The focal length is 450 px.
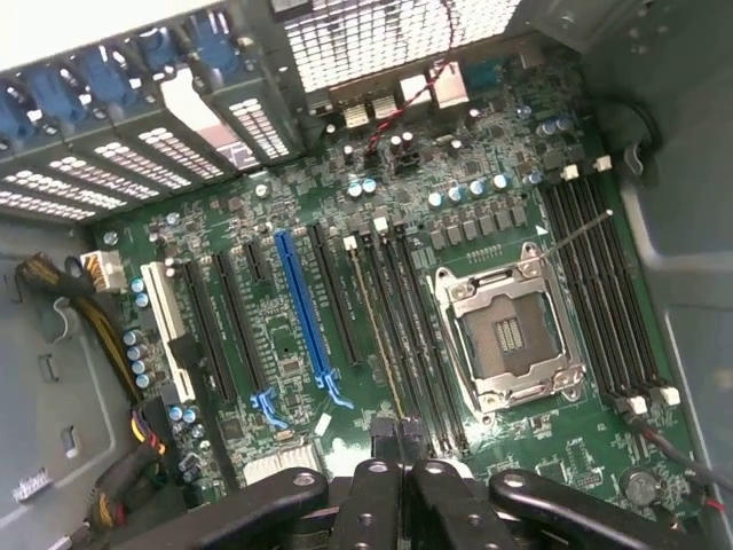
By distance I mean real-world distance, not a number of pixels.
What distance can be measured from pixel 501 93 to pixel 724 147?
4.88 inches

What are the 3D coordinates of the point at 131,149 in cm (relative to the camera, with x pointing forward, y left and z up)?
(19.9, 10.4, 5.8)

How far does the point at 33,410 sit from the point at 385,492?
196mm

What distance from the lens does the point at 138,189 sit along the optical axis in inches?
9.88

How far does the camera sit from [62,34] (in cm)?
13.1

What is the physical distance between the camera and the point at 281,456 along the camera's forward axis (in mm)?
275

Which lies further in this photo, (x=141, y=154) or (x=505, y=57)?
(x=505, y=57)

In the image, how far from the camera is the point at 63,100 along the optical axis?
16.1cm

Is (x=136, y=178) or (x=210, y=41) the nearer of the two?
(x=210, y=41)

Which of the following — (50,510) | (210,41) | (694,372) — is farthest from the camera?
(694,372)

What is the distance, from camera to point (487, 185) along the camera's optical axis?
280mm

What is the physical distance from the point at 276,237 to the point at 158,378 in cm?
11.7

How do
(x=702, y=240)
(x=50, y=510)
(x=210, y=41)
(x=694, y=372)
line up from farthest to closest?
(x=694, y=372), (x=702, y=240), (x=50, y=510), (x=210, y=41)

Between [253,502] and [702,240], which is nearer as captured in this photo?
[253,502]

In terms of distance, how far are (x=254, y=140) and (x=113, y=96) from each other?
77mm

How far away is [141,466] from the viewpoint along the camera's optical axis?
0.735ft

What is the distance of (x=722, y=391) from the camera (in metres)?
0.24

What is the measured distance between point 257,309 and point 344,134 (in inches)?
4.80

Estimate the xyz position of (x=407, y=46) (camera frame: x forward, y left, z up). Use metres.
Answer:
(0.226, -0.021, 0.118)

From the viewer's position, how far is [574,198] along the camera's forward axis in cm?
27.8

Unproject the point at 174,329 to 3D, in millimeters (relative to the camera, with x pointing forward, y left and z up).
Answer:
(269, 114, -29)

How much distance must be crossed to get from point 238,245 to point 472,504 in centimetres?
22.8

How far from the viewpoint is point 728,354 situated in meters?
0.23
